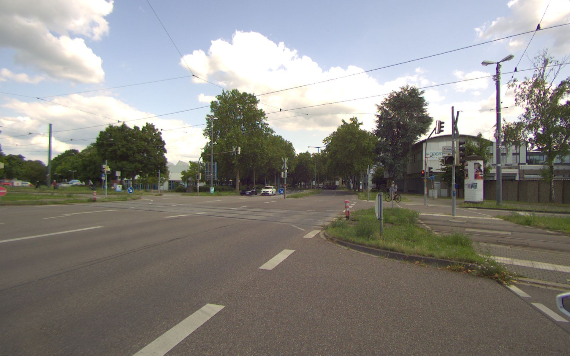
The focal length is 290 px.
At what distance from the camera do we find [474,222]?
11.0 m

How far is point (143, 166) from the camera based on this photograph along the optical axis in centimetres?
5367

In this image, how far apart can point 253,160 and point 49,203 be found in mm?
40108

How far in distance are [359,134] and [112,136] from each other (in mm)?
41923

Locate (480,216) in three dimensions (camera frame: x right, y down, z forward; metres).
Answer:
(8.67, 1.55, 13.13)

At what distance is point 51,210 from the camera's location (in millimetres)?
13632

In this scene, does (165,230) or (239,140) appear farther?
(239,140)

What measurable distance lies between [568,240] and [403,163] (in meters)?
46.1

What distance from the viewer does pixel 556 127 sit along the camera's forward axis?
25.4 m

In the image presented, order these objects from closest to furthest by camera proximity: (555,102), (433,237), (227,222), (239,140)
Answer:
(433,237) < (227,222) < (555,102) < (239,140)

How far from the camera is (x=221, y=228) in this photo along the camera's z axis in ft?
28.9

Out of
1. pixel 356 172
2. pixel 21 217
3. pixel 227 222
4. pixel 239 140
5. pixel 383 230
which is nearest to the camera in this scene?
pixel 383 230

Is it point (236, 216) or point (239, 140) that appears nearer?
point (236, 216)

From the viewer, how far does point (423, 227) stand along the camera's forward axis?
9.61 metres

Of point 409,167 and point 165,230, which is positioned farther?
point 409,167

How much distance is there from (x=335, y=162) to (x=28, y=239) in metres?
71.9

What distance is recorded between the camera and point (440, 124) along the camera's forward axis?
2049cm

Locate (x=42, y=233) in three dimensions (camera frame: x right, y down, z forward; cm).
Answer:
(-660, 137, 787)

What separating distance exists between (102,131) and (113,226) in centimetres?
5163

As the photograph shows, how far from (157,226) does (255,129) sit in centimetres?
4780

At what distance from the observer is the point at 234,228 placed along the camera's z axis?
8994 millimetres

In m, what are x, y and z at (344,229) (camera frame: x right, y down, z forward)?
(1.40, 1.17, 7.20)

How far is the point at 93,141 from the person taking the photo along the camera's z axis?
173ft
